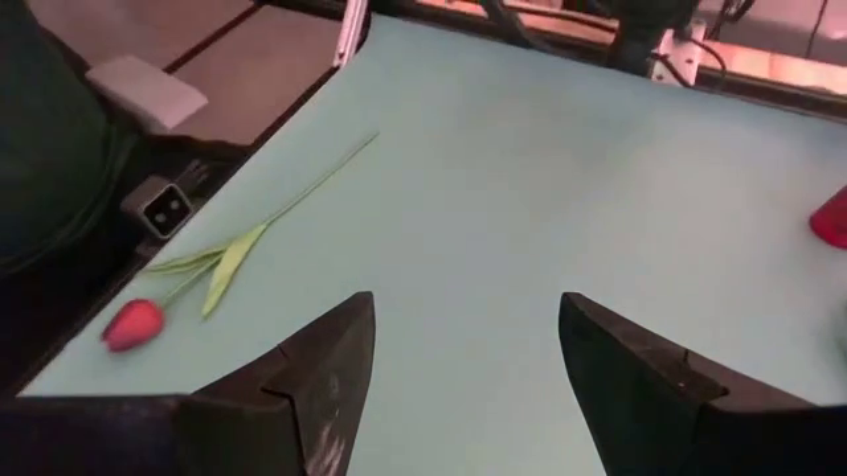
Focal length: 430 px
**Estimate how much forward motion is left before the fingertips draw even with the broad green leaf at x=236, y=251. In mm, please. Leave out the unit.**
286

**am i left of the broad green leaf at x=236, y=251
Yes or no?**
No.

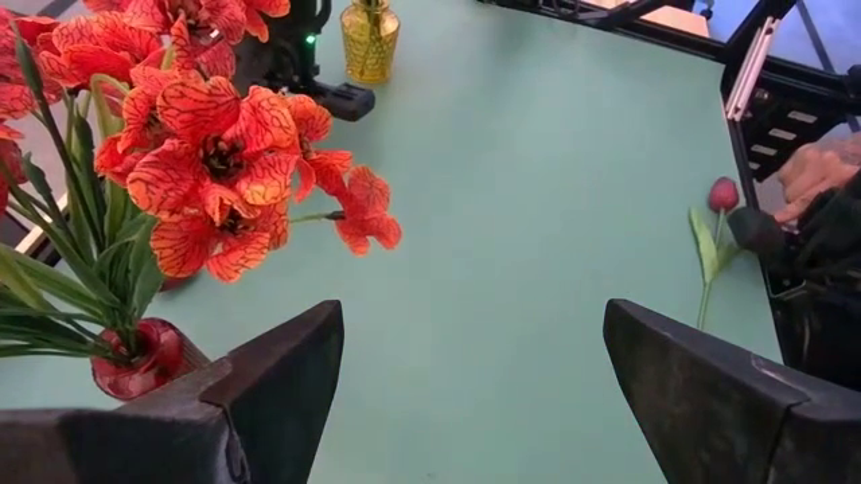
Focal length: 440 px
**Estimate how much forward motion is left before the fingertips draw even with the red vase at x=171, y=358. In mm, please. Leave out the unit.**
126

**am i left of the red vase at x=171, y=358
Yes or no?**
No.

